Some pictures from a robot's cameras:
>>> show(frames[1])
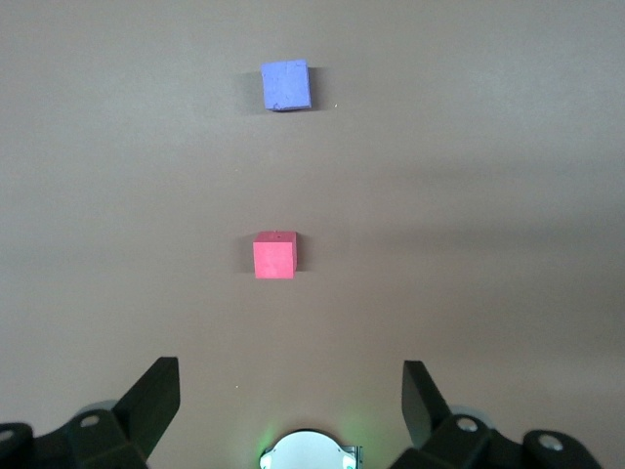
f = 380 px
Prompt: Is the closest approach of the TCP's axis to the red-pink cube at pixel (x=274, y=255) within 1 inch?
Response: no

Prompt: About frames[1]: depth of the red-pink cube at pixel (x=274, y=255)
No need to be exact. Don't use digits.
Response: twenty-three inches

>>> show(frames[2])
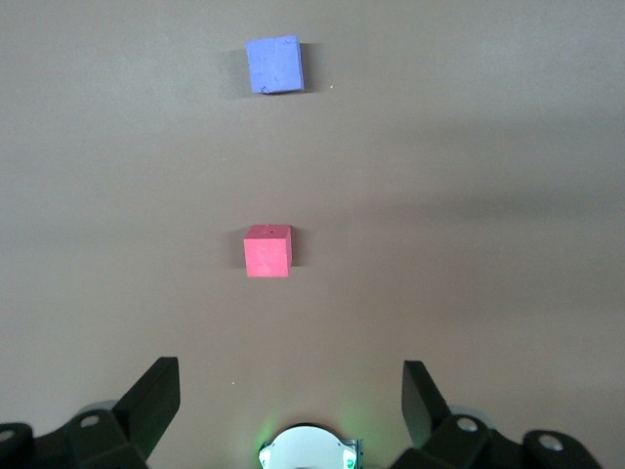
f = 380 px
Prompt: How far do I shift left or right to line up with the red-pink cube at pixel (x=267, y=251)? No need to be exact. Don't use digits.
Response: left: two inches

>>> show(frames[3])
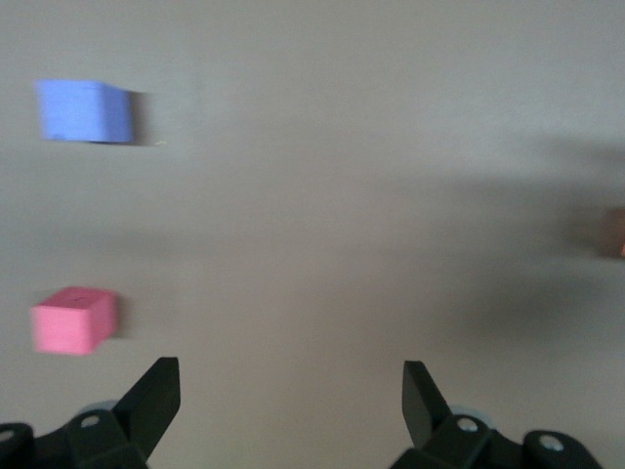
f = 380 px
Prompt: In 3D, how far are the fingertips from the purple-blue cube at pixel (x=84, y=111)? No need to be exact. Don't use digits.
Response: fifteen inches

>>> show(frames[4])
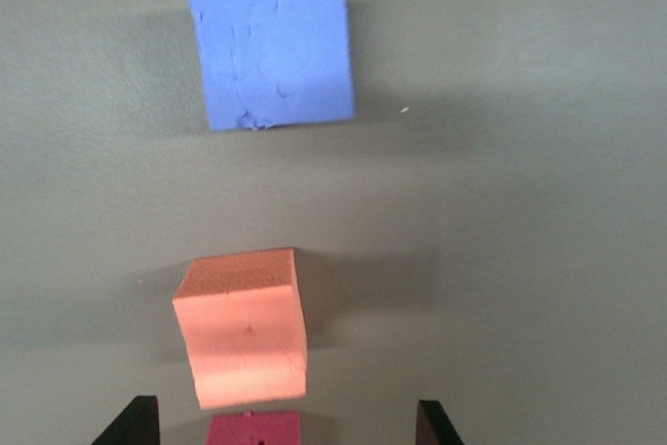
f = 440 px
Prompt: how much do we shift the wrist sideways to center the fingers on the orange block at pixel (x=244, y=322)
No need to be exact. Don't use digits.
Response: left: one inch

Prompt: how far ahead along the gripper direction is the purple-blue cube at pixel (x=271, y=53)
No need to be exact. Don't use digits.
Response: one inch

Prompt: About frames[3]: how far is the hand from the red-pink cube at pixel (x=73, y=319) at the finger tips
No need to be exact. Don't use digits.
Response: fifteen inches

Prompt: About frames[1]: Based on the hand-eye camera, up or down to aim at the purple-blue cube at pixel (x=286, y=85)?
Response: up

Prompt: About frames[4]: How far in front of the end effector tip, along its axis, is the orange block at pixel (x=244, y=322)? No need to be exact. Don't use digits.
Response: two inches

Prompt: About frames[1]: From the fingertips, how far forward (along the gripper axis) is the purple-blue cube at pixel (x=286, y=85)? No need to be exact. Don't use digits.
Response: fifteen inches

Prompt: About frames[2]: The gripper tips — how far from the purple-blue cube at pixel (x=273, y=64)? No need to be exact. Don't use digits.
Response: sixteen inches

